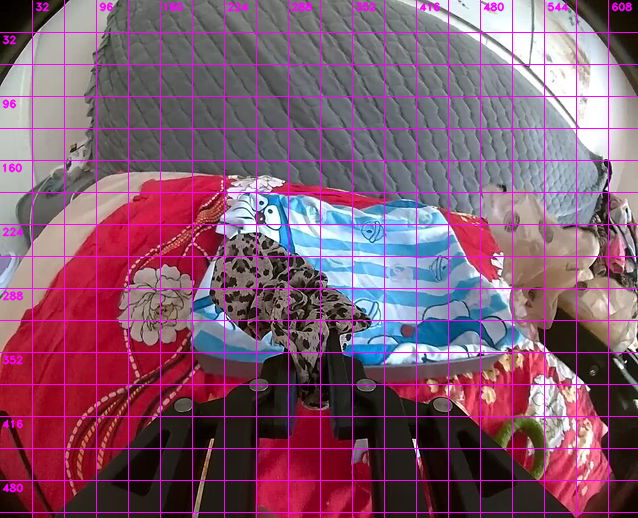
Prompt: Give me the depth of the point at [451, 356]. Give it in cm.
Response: approx. 18.4 centimetres

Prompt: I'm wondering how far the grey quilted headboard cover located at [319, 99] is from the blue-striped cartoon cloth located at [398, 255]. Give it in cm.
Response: approx. 37.3 centimetres

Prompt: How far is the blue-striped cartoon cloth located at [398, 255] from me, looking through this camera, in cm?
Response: approx. 33.4 centimetres

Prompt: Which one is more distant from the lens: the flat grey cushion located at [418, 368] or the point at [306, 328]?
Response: the flat grey cushion located at [418, 368]

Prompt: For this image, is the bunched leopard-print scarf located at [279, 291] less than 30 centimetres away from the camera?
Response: yes

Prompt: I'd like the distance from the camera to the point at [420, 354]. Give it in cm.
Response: approx. 18.3 centimetres

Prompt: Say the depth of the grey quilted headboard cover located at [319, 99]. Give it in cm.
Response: approx. 42.9 centimetres

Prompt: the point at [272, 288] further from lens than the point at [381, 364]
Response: no

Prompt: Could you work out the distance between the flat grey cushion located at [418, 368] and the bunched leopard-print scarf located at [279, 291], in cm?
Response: approx. 14.0 centimetres

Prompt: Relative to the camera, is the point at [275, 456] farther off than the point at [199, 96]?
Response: no

